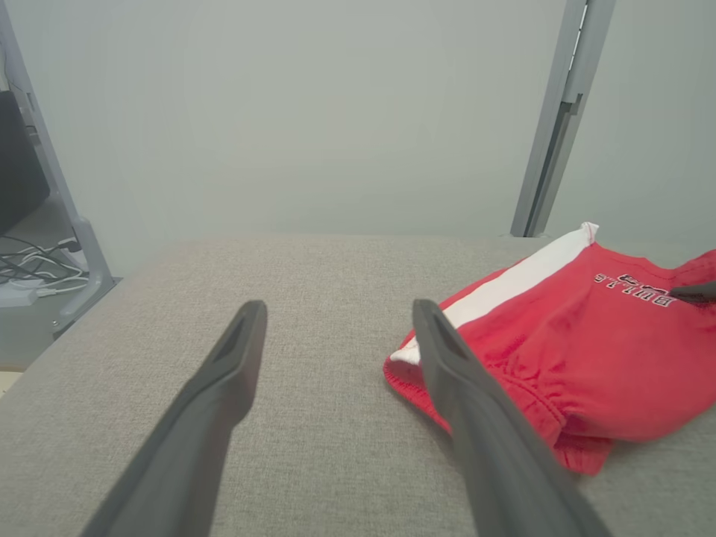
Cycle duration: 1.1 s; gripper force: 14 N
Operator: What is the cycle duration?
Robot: 1.1 s
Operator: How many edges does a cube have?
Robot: 12 edges
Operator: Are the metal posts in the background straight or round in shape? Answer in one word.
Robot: Straight
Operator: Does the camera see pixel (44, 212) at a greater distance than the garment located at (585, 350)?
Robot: Yes
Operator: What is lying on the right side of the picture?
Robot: A red and white garment
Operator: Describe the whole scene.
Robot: A red garment with a white band and some lettering lies crumpled on a grey-beige surface, with another gripper-like tool touching it at the right edge. Two blurry grey gripper fingers reach in from the bottom. Behind the surface is a pale wall or panel with metal posts, and some cables and a dark panel are visible at the left.
